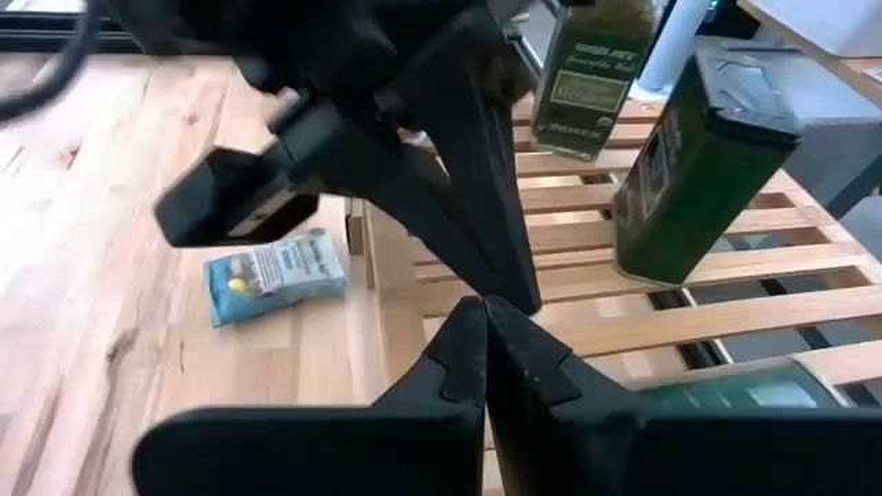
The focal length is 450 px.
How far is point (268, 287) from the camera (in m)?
0.359
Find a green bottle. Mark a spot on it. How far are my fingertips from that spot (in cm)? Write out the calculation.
Where the fingertips would meet: pixel (483, 326), depth ≈ 10.9 cm
Green bottle: pixel (596, 62), depth ≈ 22.9 cm
Ahead = object depth - fingertip depth = 22.9 - 10.9 = 12.0 cm
Right of the fingertips ≈ 6.9 cm
Down from the fingertips ≈ -11.4 cm
Total distance = sqrt(ahead^2 + right^2 + down^2) = sqrt(12.0^2 + 6.9^2 + (-11.4)^2) = 17.9 cm
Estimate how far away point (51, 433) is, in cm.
29.6
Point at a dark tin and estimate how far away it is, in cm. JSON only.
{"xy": [696, 164], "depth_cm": 16.7}
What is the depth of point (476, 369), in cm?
6.9
